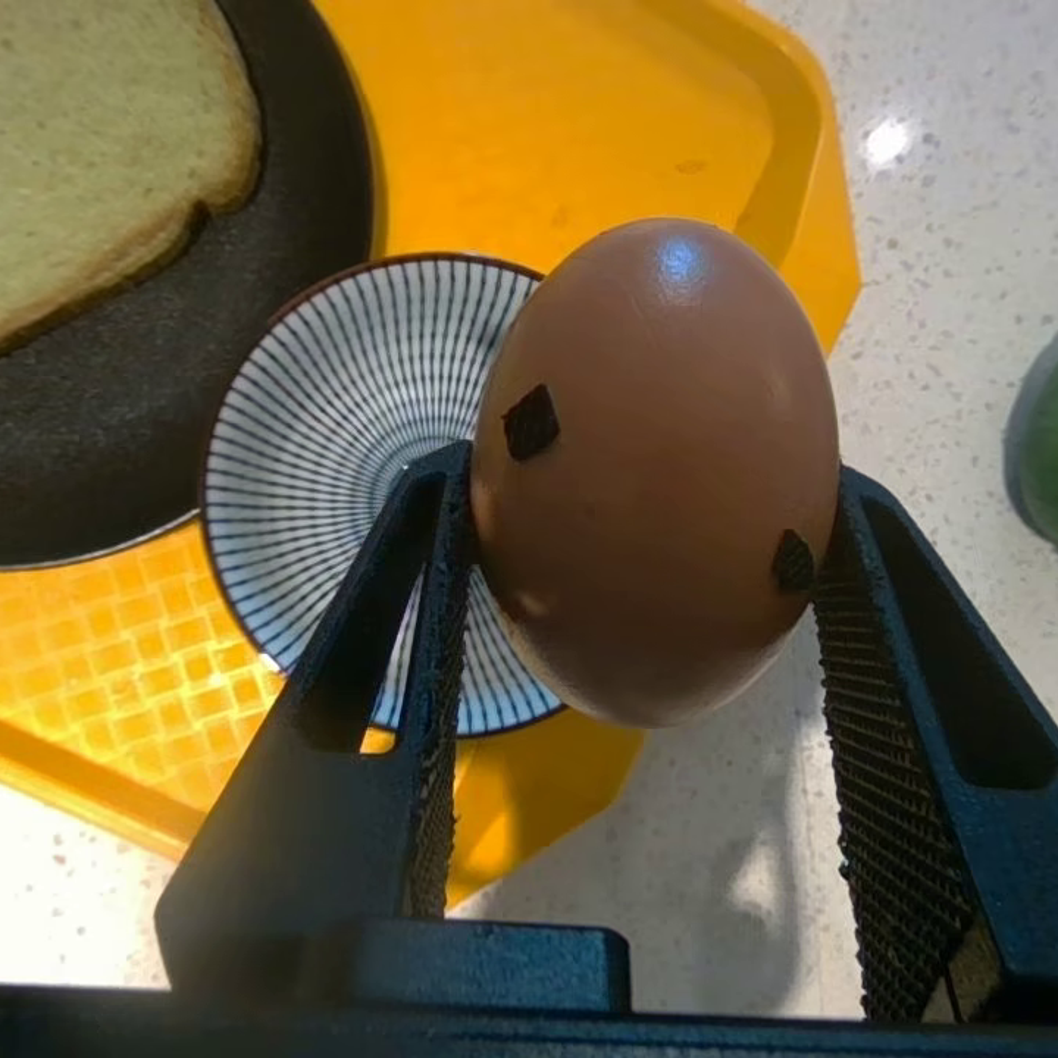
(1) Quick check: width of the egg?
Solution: 39 mm.
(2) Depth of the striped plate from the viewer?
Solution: 245 mm.
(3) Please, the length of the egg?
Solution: 55 mm.
